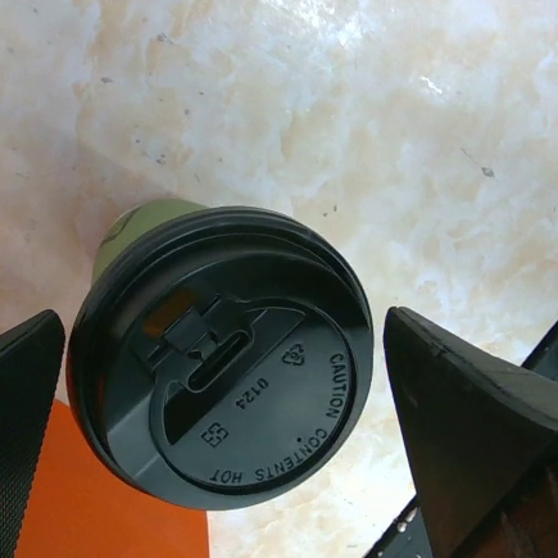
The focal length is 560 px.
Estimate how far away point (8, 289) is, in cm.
26.4
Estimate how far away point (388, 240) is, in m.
0.27
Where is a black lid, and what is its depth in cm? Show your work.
Position in the image: (219, 364)
Edges: (118, 475), (325, 242)
Size in the image = sqrt((325 - 118)**2 + (475 - 242)**2) = 312 px
Actual size ~ 8.0 cm
Distance = focal length * actual size / size in the image = 560 * 8.0 / 312 = 14.4 cm
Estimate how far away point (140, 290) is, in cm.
13.6
